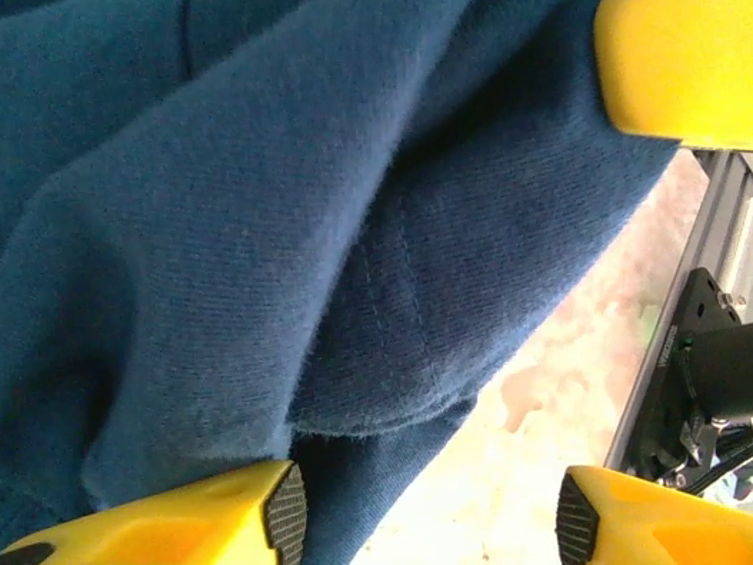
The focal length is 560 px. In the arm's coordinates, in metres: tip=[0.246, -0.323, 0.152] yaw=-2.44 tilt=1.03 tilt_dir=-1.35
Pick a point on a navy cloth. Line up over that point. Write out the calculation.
Navy cloth: at (297, 178)
Going straight down, the gripper lands at: (190, 506)
Gap right in the image ~ -0.040 m, after correcting for the viewing angle (in raw pixels, the point is right of the landing spot)
Gap up in the image ~ 0.031 m
Image right, in the arm's axes = (cos(yaw), sin(yaw)) = (cos(-2.44), sin(-2.44)) = (-0.764, -0.645)
Image up, in the arm's axes = (-sin(yaw), cos(yaw)) = (0.645, -0.764)
Move = gap right * image right + gap up * image up = -0.040 * (-0.764, -0.645) + 0.031 * (0.645, -0.764) = (0.051, 0.002) m
Goal = tip + move = (0.246, -0.323) + (0.051, 0.002) = (0.297, -0.321) m
Distance to move = sqrt(0.051**2 + 0.002**2) = 0.051 m
Lined up before the move (within 0.02 m)? 0.051 >= 0.02, so no
